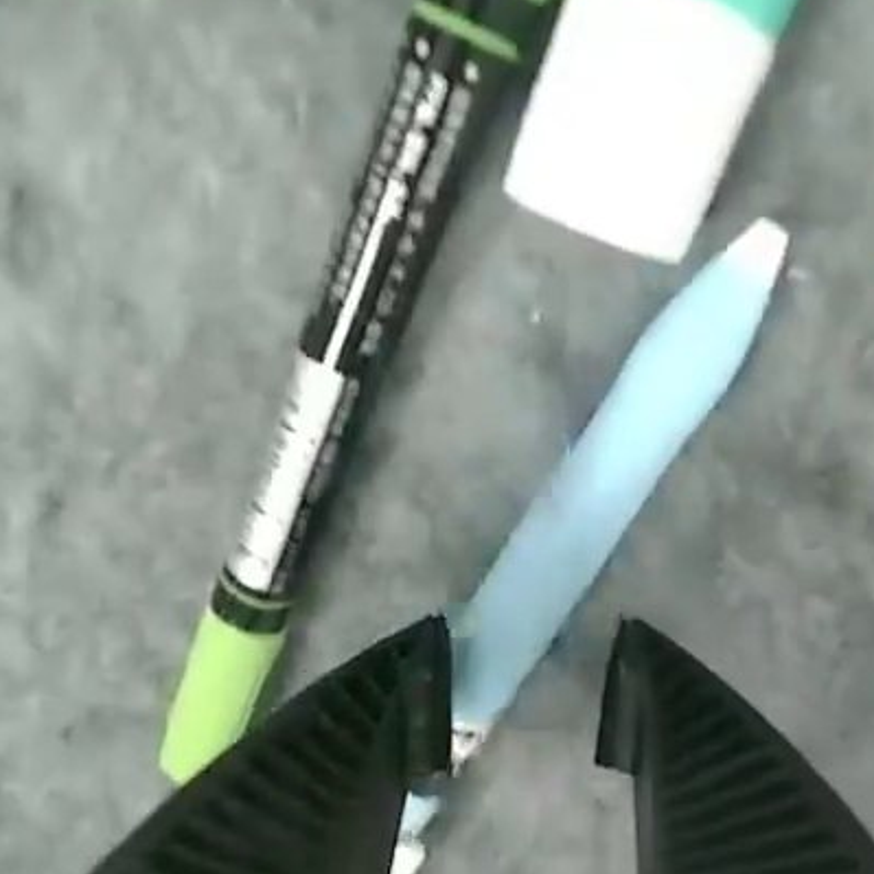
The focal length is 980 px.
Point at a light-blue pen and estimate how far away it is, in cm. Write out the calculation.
Location: (610, 443)
Edges: (453, 698), (778, 225)
Size in pixels = √((778 - 453)² + (698 - 225)²) = 574 px
Real size ≈ 7.2 cm
Depth = focal length · real size / size in pixels = 980 · 7.2 / 574 = 12.3 cm
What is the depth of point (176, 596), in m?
0.13
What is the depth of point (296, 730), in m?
0.11
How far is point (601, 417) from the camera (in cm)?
11.9
